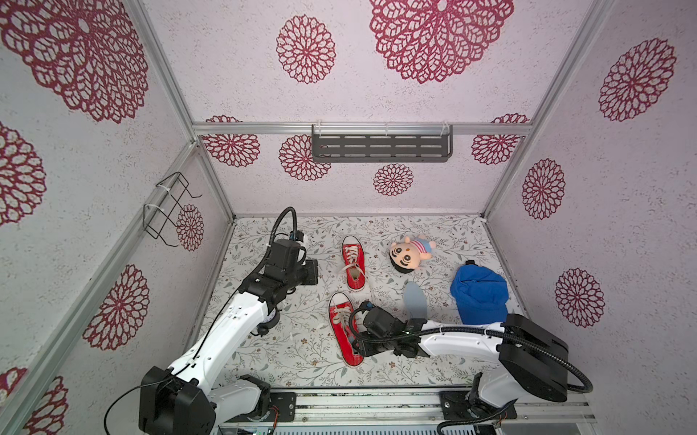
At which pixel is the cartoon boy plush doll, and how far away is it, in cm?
(406, 256), 99.0 cm
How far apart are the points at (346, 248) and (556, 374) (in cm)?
73.4
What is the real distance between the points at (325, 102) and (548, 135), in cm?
76.0
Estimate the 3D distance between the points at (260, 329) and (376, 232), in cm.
60.2
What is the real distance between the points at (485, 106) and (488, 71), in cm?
10.9
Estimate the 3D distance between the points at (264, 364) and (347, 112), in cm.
86.3
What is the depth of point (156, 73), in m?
0.79
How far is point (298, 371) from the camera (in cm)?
81.8
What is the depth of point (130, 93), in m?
0.70
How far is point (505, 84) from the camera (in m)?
0.86
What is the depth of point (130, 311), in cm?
70.3
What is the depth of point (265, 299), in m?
0.53
